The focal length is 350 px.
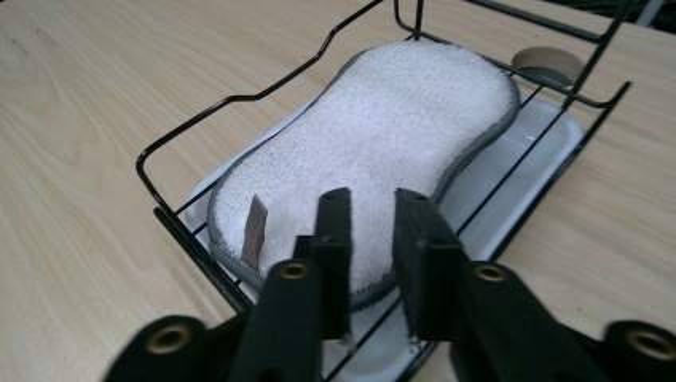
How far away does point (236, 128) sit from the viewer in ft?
0.800

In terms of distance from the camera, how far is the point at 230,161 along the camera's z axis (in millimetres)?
224

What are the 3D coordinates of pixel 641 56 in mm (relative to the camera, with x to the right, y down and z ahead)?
(214, -95, 243)

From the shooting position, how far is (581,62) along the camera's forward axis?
24.6cm

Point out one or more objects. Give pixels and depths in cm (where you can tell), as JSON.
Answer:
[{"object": "small round brownish disc", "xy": [547, 62], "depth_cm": 26.0}, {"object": "white oblong sponge", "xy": [373, 136]}, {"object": "small grey tag", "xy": [255, 229], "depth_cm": 13.2}, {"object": "black wire rack", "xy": [241, 97]}, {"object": "white tray", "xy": [552, 144], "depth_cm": 18.4}]

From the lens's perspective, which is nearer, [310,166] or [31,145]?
[310,166]

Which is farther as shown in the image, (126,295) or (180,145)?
(180,145)

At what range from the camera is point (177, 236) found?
150mm

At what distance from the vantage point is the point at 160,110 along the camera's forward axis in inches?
10.41

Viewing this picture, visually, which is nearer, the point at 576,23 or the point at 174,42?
the point at 576,23

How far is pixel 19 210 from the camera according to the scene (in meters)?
0.222

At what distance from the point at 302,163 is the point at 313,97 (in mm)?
107

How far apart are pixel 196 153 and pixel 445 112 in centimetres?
16.3

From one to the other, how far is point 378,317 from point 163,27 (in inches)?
13.38

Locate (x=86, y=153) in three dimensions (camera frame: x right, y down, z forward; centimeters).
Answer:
(-17.9, -2.7, 24.6)

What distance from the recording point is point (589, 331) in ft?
0.486

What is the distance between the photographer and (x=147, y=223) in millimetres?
205

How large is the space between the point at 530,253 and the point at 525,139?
0.215 ft
